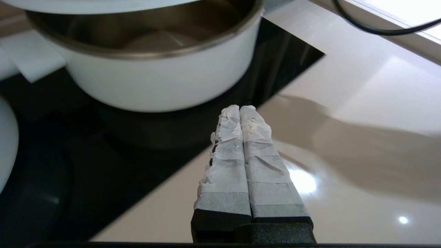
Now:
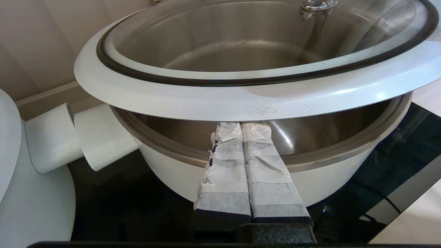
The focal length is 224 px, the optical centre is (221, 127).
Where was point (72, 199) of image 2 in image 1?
[15, 115]
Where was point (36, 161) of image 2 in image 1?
out of view
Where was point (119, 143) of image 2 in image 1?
[48, 59]
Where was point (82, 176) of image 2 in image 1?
[20, 101]
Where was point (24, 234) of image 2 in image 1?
out of view
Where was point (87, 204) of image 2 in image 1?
[30, 120]
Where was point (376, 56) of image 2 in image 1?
out of view
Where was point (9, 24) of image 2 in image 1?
out of view
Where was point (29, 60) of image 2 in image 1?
out of view
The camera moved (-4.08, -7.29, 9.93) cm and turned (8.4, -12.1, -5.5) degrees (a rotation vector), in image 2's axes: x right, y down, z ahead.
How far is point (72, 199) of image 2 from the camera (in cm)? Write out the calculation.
Same point in image 1: (15, 115)
Lens distortion: small
Without the rotation = (15, 115) rotated by (-8.4, 12.1, 5.5) degrees = (90, 133)
Shift in y = 133 - 199 = -66 px
Pixels from centre = 133 - 127 = 6 px
Depth = (focal length * move down - pixels from centre * move ahead) / shift = (224 * (-7.29) - 6 * 9.93) / (-66) = (-1632.96 - 59.58) / (-66) = -1692.54 / (-66) = 25.6 cm
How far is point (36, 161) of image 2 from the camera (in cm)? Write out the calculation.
Same point in image 1: out of view, so can't triangulate
Estimated depth: about 20.1 cm
